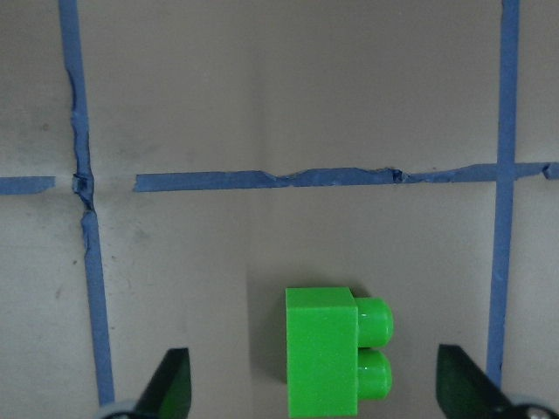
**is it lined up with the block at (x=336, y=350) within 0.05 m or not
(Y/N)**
Y.

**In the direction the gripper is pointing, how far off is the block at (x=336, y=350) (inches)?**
2.0 in.

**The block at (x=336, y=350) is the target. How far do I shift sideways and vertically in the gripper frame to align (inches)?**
0.7 in right / 0.9 in down.

